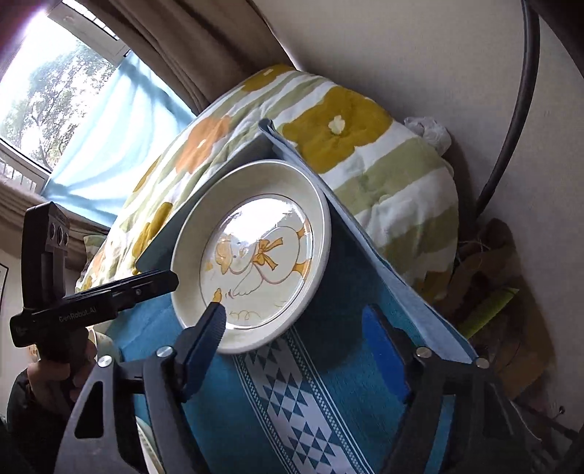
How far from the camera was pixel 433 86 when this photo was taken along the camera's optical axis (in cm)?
33.2

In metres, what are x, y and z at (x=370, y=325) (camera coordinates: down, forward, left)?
(0.037, 0.099, -0.038)

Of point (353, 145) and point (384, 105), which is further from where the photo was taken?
point (384, 105)

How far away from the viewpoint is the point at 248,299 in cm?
18.5

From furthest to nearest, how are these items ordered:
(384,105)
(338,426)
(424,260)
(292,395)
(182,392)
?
1. (384,105)
2. (424,260)
3. (292,395)
4. (338,426)
5. (182,392)

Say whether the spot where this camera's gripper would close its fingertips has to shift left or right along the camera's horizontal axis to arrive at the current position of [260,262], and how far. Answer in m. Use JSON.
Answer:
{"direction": "left", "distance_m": 0.029}

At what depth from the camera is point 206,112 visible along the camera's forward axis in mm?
794

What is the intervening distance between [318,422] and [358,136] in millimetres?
446

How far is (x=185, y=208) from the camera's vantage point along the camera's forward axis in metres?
0.235

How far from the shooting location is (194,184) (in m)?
0.646

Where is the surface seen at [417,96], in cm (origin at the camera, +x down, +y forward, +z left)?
(-39.1, 40.8, -32.0)

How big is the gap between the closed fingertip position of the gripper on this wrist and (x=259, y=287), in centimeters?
6.3

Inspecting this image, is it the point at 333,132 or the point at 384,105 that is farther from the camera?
the point at 384,105

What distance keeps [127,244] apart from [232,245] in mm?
887

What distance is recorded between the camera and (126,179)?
111.0cm

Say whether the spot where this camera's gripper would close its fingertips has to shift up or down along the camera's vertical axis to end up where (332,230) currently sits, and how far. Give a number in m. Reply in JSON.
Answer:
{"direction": "up", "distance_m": 0.050}

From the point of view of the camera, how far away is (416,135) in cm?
32.7

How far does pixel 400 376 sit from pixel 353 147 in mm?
406

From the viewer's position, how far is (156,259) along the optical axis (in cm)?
26.8

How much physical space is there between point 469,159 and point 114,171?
1708 millimetres

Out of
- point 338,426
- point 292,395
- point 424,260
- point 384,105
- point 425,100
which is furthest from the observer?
point 384,105

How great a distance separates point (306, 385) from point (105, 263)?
1229 mm

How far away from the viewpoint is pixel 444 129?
1.310 feet

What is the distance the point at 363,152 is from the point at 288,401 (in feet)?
1.287

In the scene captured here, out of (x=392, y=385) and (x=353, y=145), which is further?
(x=353, y=145)

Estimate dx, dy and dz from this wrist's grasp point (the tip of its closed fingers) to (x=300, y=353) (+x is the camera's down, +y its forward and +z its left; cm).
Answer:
(4.1, 2.4, -0.5)

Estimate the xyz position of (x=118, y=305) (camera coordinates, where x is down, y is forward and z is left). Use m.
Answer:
(0.039, 0.118, 0.121)
